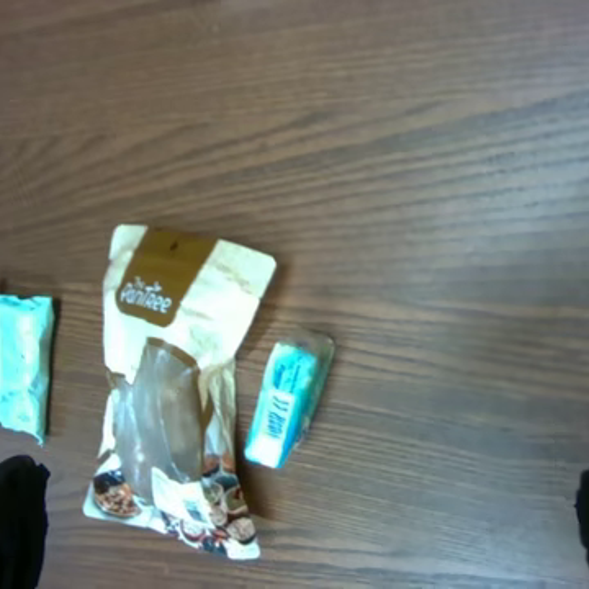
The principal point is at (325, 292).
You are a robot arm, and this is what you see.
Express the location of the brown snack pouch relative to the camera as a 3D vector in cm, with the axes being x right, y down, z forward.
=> (-9.6, 6.0, 33.9)
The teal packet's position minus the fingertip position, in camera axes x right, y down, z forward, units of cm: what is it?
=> (-25.4, 1.9, 33.4)
